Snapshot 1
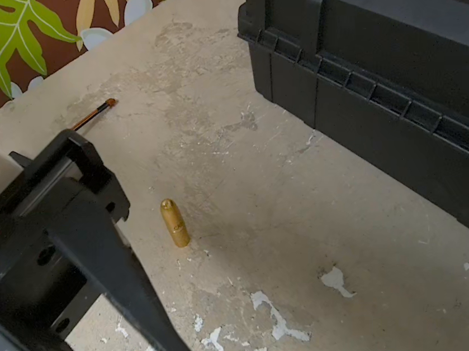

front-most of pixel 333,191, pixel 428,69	pixel 428,69
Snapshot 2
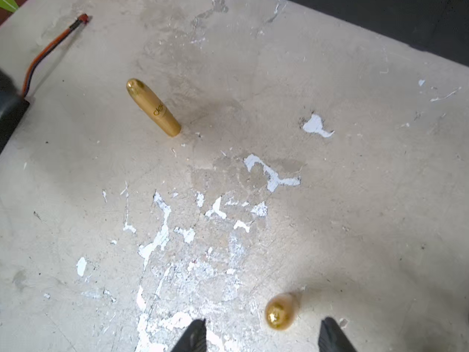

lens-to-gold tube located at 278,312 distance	5 inches
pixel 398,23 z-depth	10 inches
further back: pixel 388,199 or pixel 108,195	pixel 108,195
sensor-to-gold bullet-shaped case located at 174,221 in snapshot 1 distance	15 inches
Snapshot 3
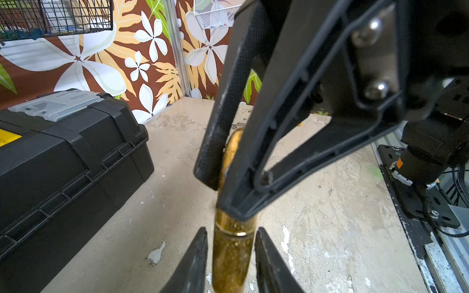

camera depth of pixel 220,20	21 inches
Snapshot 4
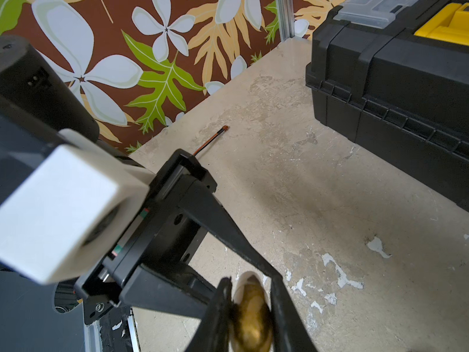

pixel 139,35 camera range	20 inches
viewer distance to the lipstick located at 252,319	3 inches
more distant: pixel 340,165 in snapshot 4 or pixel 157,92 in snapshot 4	pixel 157,92 in snapshot 4
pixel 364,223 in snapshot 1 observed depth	17 inches
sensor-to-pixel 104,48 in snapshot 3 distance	18 inches
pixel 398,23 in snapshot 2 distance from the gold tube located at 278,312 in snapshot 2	11 inches
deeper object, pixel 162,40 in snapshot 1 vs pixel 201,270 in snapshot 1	pixel 162,40 in snapshot 1
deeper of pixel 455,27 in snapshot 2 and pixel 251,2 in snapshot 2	pixel 251,2 in snapshot 2
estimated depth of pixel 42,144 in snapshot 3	8 inches
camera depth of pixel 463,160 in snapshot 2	8 inches
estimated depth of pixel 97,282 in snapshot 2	10 inches
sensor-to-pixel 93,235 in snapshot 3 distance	11 inches
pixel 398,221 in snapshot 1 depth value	16 inches
